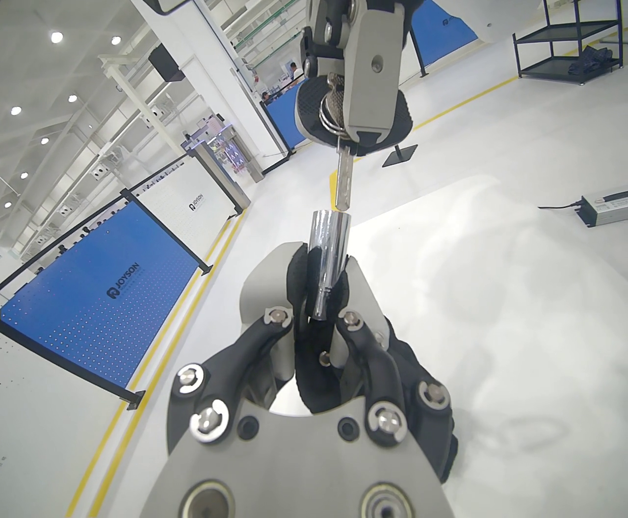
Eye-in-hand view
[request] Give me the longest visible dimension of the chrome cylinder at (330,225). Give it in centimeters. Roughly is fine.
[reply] 5 cm.
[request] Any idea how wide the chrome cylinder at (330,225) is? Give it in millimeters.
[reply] 17 mm.
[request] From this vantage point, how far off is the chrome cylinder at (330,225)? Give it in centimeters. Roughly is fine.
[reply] 11 cm.
